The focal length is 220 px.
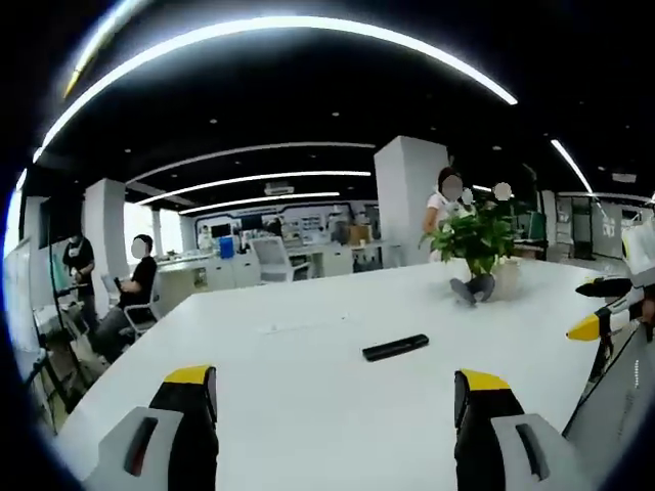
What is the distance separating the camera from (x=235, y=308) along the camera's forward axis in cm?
76.5

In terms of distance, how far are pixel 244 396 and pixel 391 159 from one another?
11.424 feet

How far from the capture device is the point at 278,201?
5036mm

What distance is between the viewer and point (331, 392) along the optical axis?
318 mm

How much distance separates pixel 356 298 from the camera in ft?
2.631

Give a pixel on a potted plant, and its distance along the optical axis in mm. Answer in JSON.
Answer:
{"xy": [475, 243], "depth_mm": 636}

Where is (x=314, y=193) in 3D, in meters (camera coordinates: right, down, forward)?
(-0.585, -1.686, 5.136)

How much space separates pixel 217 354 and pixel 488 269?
85.6cm

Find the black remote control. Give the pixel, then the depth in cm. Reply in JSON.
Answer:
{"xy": [395, 348], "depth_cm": 42.0}

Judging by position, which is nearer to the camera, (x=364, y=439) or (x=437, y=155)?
(x=364, y=439)

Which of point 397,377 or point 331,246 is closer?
point 397,377

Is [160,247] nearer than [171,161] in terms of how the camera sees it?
No

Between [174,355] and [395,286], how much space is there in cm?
84.1

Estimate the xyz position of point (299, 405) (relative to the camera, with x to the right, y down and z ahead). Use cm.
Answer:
(-6.2, 22.7, 28.5)

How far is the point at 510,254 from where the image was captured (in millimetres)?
600

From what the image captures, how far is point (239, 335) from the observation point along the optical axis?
1.786 ft

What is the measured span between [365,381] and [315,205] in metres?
5.105

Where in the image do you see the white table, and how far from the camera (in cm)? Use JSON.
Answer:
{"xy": [307, 389], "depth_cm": 32.7}

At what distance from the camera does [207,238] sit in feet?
13.663

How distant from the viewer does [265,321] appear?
0.638m
